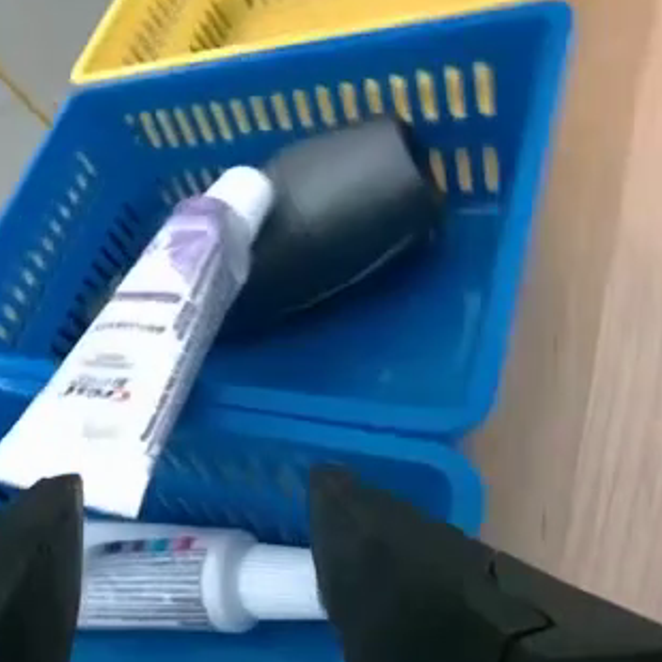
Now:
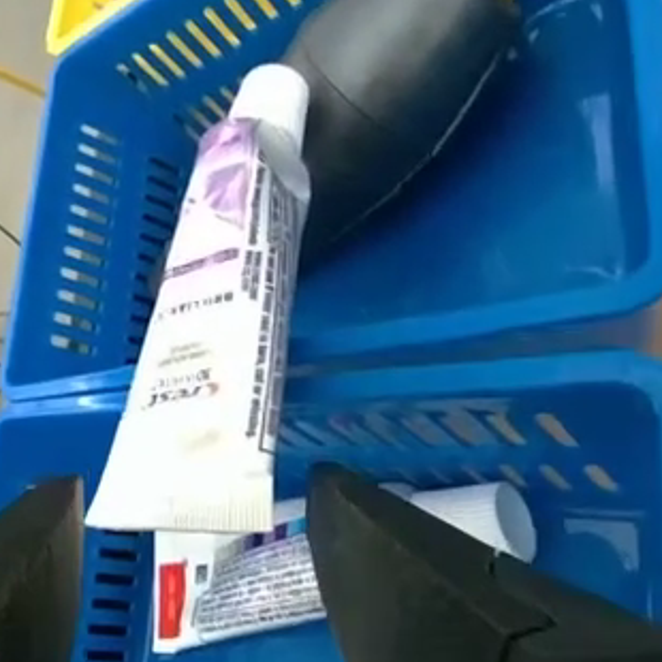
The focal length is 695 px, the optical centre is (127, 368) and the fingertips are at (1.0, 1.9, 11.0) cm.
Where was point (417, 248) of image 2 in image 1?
[316, 350]
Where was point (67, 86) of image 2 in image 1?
[77, 115]
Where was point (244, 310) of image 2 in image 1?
[169, 344]
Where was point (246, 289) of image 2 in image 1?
[176, 329]
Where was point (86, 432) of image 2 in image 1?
out of view
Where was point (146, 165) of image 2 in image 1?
[117, 207]
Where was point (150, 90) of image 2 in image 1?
[144, 148]
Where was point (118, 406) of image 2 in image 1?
[30, 392]
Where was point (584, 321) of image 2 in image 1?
[416, 431]
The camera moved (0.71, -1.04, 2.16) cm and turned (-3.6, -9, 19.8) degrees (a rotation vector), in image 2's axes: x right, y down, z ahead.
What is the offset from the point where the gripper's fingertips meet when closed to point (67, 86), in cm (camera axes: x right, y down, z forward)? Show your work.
Same point in image 1: (77, 115)
Lens distortion: small
With the camera's turn undone = (77, 115) rotated by (3.6, 9, -19.8) degrees = (93, 82)
Shift in x = 93 - 67 = 26 px
Pixels from centre = 93 - 127 = -34 px
Depth = (focal length × move right - pixels from centre × move ahead) / shift = (695 × 0.71 - (-34) × 2.16) / 26 = (493.45 - (-73.44)) / 26 = 566.89 / 26 = 21.8 cm
Right of the camera = (x - centre x) × depth / focal length = (67 - 127) × 21.8 / 695 = -1.9 cm
Down from the camera = (y - centre y) × depth / focal length = (86 - 368) × 21.8 / 695 = -8.8 cm
Offset = (right, down, depth) - fingertips = (-1.9, -8.8, 21.8) - (1.0, 1.9, 11.0) = (-2.9, -10.7, 10.8) cm
Between the fingers? no
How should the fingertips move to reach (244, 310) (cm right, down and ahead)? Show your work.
Same point in image 1: (169, 344)
Lens distortion: small
With the camera's turn undone = (169, 344) rotated by (3.6, 9, -19.8) degrees = (260, 268)
Shift in y = 268 - 310 = -42 px
Pixels from centre = 268 - 368 = -100 px
Depth = (focal length × move down - pixels from centre × move ahead) / shift = (695 × (-1.04) - (-100) × 2.16) / (-42) = (-722.8 - (-216)) / (-42) = -506.8 / (-42) = 12.1 cm
Right of the camera = (x - centre x) × depth / focal length = (244 - 127) × 12.1 / 695 = 2.0 cm
Down from the camera = (y - centre y) × depth / focal length = (310 - 368) × 12.1 / 695 = -1.0 cm
Offset = (right, down, depth) - fingertips = (2.0, -1.0, 12.1) - (1.0, 1.9, 11.0) = (1.0, -2.9, 1.1) cm
Between the fingers? no
